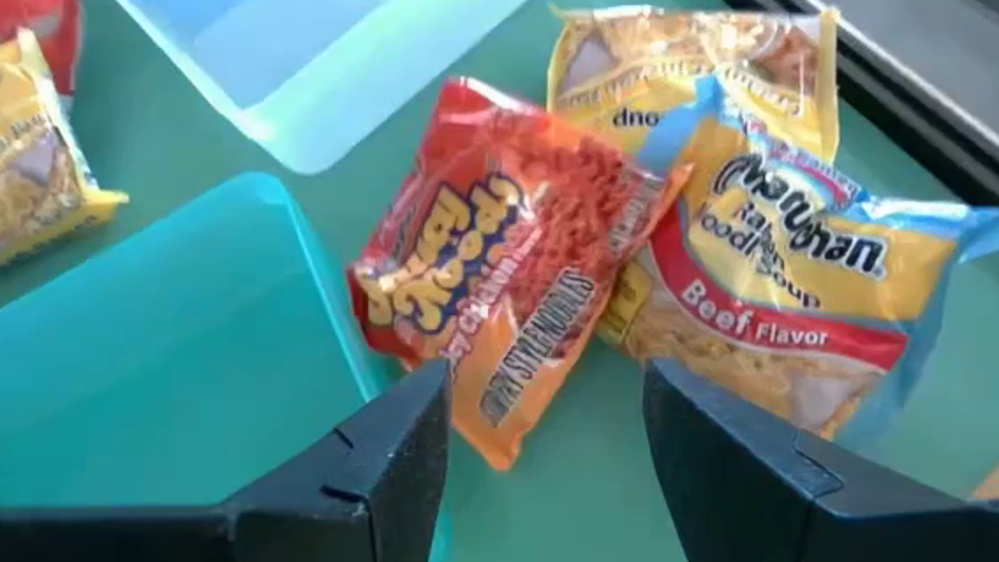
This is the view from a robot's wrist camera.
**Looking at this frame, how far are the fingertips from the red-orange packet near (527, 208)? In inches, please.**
5.3 in

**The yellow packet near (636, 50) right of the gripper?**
yes

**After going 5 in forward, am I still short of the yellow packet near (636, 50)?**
yes

